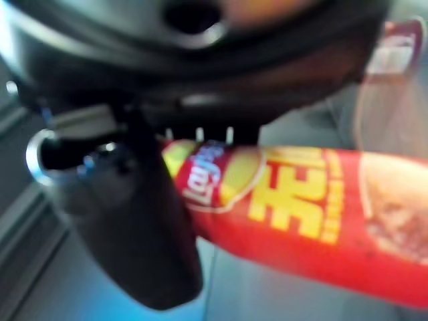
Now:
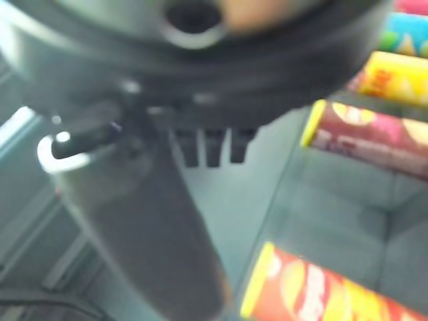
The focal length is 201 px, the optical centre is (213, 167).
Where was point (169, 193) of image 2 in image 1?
moved
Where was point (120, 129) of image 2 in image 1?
moved
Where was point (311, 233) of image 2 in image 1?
hidden
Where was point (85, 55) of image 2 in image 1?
on the gripper
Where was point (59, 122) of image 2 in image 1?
moved
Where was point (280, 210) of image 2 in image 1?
hidden
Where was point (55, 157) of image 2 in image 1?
on the gripper
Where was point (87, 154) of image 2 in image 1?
moved
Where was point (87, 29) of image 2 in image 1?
on the gripper
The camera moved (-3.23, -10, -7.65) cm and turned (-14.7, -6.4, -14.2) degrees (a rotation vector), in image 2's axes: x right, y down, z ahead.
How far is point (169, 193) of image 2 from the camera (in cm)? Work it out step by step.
Match in image 1: it moved, so can't triangulate
Depth: about 6.6 cm
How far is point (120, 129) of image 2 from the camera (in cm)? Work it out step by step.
Match in image 1: it moved, so can't triangulate
Depth: about 5.5 cm
